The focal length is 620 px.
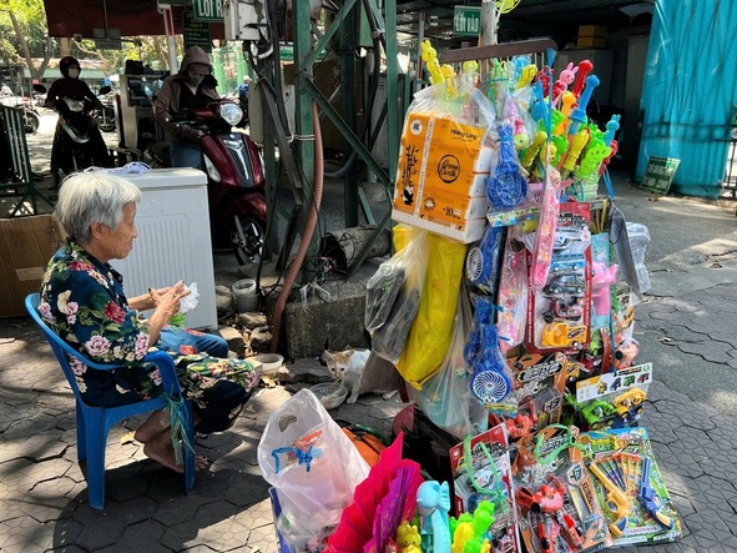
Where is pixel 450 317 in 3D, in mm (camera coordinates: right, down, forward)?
(304, 152, 2271)

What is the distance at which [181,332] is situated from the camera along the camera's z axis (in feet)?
9.77

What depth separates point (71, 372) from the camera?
8.08 ft

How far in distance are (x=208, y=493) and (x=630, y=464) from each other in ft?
5.94

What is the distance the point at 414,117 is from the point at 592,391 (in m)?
1.34

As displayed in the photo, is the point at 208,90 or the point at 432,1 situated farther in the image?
the point at 432,1

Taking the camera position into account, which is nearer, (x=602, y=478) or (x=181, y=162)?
(x=602, y=478)

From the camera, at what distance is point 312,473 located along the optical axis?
191 cm

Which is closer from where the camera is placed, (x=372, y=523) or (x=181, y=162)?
(x=372, y=523)

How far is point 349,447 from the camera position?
201cm

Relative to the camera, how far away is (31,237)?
4388mm

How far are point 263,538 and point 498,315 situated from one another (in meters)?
1.29

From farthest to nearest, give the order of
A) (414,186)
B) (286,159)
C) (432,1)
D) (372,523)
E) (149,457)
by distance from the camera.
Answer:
(432,1) > (286,159) > (149,457) > (414,186) > (372,523)

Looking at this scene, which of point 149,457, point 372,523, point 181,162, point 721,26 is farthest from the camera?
point 721,26

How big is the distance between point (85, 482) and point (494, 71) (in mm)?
2453

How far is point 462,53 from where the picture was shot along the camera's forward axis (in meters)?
2.16

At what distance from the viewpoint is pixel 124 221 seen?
2412 mm

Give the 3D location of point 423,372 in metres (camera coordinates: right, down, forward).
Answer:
(0.21, 0.37, 2.35)

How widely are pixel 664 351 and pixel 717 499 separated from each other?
1.60 m

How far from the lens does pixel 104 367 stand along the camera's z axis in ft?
7.66

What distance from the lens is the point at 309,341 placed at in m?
3.95

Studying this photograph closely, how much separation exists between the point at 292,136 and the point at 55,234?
193 cm

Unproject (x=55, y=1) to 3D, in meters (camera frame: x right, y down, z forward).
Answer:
(-5.00, -4.39, 9.93)
